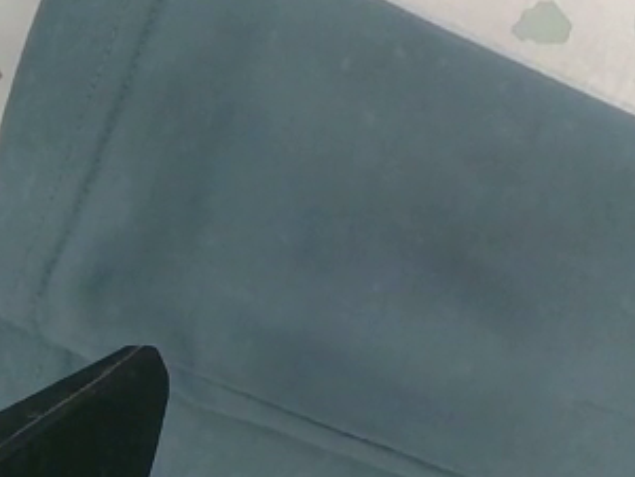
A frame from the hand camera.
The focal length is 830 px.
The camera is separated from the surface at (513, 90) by 0.202 m.
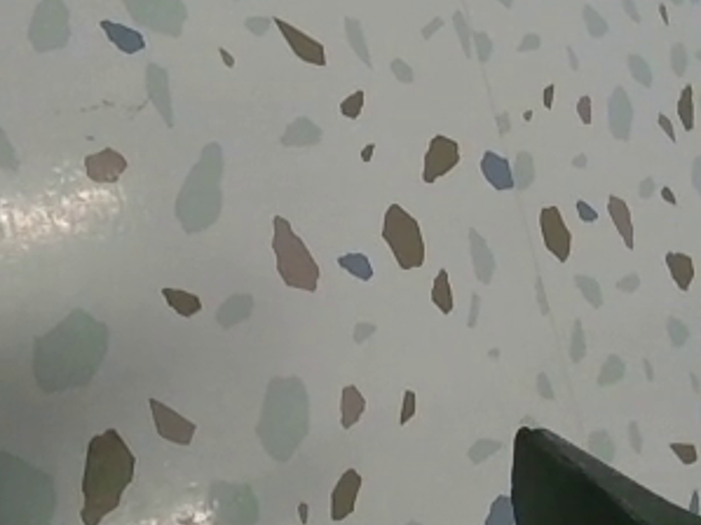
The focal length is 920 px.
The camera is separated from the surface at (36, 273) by 0.188 m.
